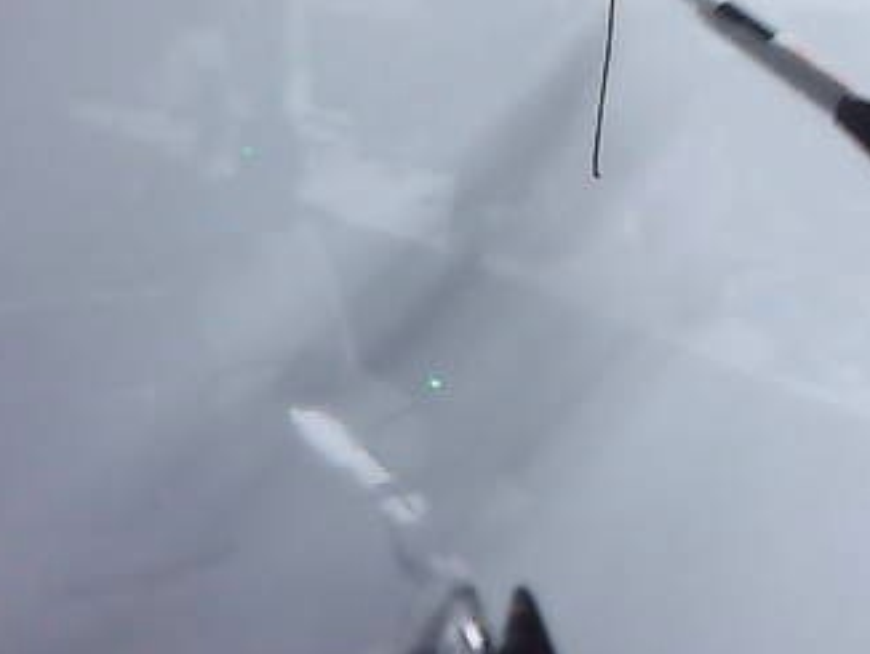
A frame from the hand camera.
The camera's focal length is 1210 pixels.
Which half of the picture would contain the short black vertical stroke near (604, 81), left or right, after a flip that keeps the top and bottom edges where they are?
Answer: left
If the hand sits mid-frame, which side of it, left or right, has less room to spare because of the short black vertical stroke near (604, 81)?
Answer: right
Does the whiteboard near (129, 174) come before or after the image centre in a right-to-left scan?
Answer: after
